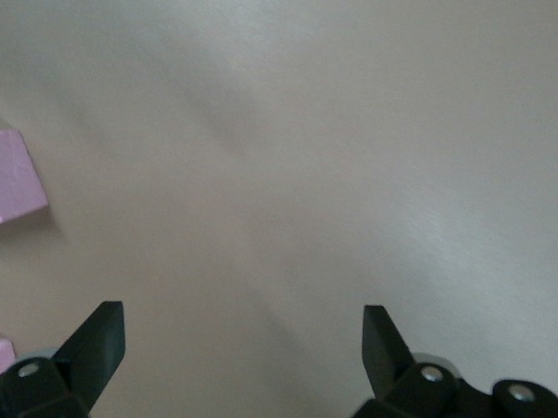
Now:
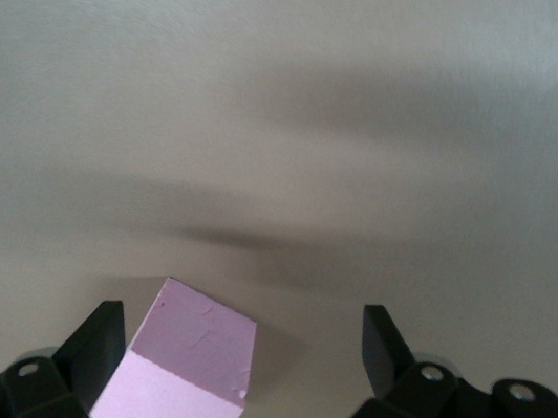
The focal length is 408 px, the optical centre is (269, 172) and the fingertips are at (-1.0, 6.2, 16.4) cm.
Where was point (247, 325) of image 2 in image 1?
[40, 197]
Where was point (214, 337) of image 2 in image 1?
[13, 182]
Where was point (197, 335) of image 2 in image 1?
[3, 172]
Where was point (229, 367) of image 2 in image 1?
[6, 202]
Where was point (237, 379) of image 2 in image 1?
[4, 210]
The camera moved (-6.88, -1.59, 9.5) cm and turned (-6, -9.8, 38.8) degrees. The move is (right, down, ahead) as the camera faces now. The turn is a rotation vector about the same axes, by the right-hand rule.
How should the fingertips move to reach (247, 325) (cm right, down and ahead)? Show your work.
Same point in image 1: (40, 197)
Lens distortion: small
With the camera's turn undone = (40, 197) rotated by (6, 9.8, -38.8) degrees = (169, 262)
Parallax in x = 169 - 247 = -78 px
Pixels from centre = 169 - 269 = -100 px
Depth = (focal length * move right - pixels from centre * move ahead) / parallax = (408 * (-6.88) - (-100) * 9.5) / (-78) = (-2807.04 - (-950)) / (-78) = -1857.04 / (-78) = 23.8 cm
Right of the camera = (x - centre x) * depth / focal length = (247 - 269) * 23.8 / 408 = -1.3 cm
Down from the camera = (y - centre y) * depth / focal length = (325 - 172) * 23.8 / 408 = 8.9 cm
From the fingertips = (right, down, depth) - fingertips = (-1.3, 8.9, 23.8) - (-1.0, 6.2, 16.4) = (-0.3, 2.7, 7.4) cm
If I closed now, would that point be between the fingertips? no
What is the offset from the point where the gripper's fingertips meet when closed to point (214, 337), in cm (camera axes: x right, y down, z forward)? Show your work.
Same point in image 1: (13, 182)
Lens distortion: small
With the camera's turn undone = (13, 182) rotated by (6, 9.8, -38.8) degrees = (142, 265)
Parallax in x = 142 - 214 = -72 px
Pixels from centre = 142 - 269 = -127 px
Depth = (focal length * move right - pixels from centre * move ahead) / parallax = (408 * (-6.88) - (-127) * 9.5) / (-72) = (-2807.04 - (-1206.5)) / (-72) = -1600.54 / (-72) = 22.2 cm
Right of the camera = (x - centre x) * depth / focal length = (214 - 269) * 22.2 / 408 = -3.0 cm
Down from the camera = (y - centre y) * depth / focal length = (337 - 172) * 22.2 / 408 = 9.0 cm
From the fingertips = (right, down, depth) - fingertips = (-3.0, 9.0, 22.2) - (-1.0, 6.2, 16.4) = (-2.0, 2.8, 5.8) cm
If I closed now, would that point be between the fingertips? no
